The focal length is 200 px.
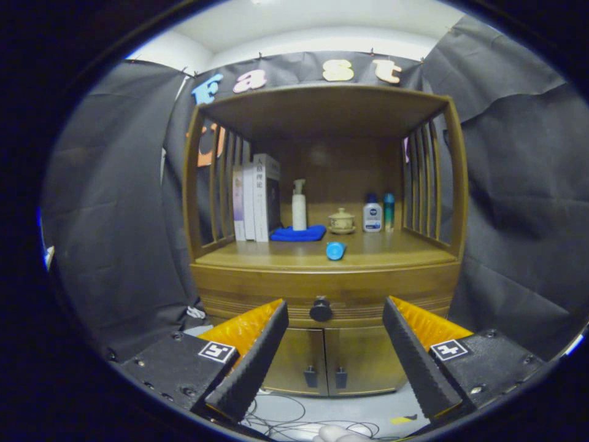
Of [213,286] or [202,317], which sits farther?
[202,317]

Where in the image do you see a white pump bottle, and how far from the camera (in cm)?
[299,205], 62.6 cm

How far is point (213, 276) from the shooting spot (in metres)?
0.365

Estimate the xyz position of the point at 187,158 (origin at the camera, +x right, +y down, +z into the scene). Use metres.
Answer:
(-0.234, -0.148, 0.351)

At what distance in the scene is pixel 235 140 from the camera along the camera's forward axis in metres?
0.554

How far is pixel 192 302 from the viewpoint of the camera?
1.157 meters

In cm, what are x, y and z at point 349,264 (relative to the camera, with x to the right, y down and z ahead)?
(9.4, 8.9, 33.0)

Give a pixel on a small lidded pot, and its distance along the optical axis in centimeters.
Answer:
(341,221), 58.2 centimeters

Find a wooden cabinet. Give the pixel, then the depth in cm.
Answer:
[324, 282], 32.4 cm

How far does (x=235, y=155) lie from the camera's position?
0.566 metres

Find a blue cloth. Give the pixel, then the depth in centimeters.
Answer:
(293, 236), 54.3 centimeters

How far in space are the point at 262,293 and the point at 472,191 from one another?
3.215ft

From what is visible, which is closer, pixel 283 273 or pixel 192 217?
pixel 283 273

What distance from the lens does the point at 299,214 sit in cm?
62.8

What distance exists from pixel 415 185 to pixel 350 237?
263 millimetres

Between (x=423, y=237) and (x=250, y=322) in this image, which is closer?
(x=250, y=322)

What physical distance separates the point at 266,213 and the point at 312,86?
0.382 metres

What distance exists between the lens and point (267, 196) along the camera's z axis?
1.809 feet

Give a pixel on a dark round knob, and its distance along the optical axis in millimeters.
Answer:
(321, 309), 307 millimeters

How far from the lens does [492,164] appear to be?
460 millimetres

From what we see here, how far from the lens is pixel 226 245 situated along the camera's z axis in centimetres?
50.5

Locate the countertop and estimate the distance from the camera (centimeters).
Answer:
(367, 250), 40.6 centimeters

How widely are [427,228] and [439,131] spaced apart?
84.2cm
